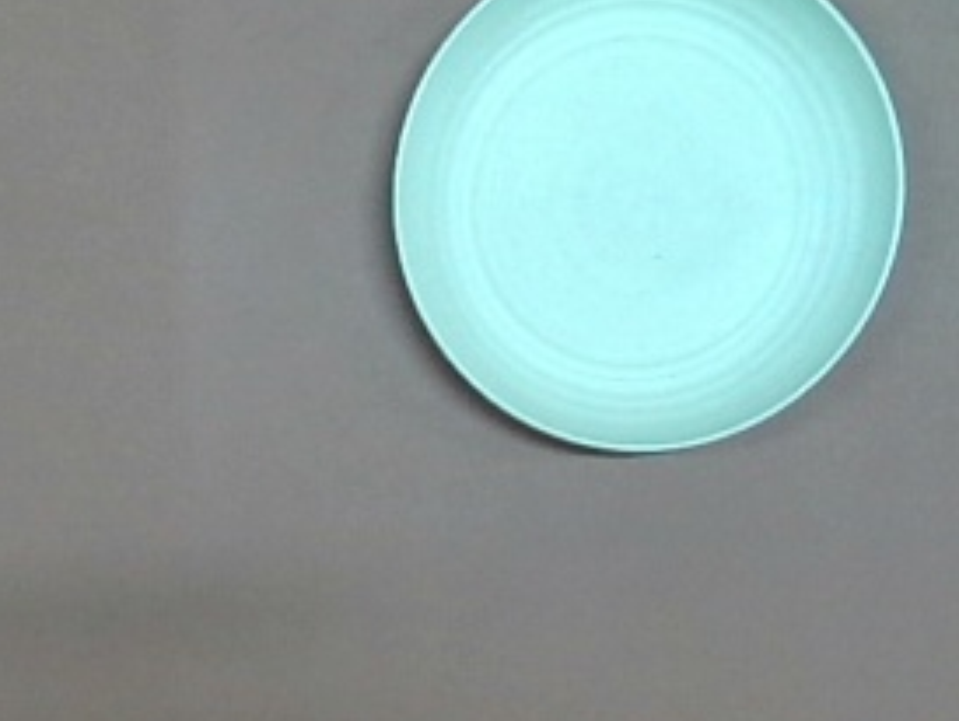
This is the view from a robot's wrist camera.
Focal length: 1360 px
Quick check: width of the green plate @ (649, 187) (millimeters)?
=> Roughly 229 mm
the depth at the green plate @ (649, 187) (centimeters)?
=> Roughly 61.3 cm
